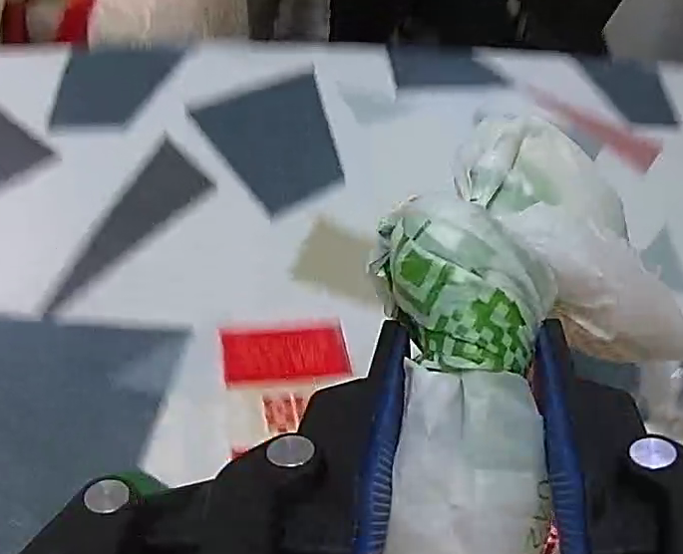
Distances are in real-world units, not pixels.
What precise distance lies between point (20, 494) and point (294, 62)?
14.56 inches

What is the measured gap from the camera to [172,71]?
44.2cm

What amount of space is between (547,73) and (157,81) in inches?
13.08

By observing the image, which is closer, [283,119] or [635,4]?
[283,119]

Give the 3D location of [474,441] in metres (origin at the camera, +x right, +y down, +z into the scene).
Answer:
(0.022, 0.029, 0.103)

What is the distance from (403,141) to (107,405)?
25.9 centimetres

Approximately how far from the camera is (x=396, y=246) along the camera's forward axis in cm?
13.0

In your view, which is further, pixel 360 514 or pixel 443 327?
pixel 443 327

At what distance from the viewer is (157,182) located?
1.187ft

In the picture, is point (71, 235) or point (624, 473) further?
point (71, 235)

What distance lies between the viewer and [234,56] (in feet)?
1.516

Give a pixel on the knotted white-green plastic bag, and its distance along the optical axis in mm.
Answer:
(472, 412), 105 mm

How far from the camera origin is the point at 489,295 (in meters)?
0.117

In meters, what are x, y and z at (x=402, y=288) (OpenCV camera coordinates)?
(0.012, 0.002, 0.125)

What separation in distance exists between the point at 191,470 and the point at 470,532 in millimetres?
179

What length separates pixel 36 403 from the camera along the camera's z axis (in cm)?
25.9

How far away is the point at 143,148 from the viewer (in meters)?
0.379

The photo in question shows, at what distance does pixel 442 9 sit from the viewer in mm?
985
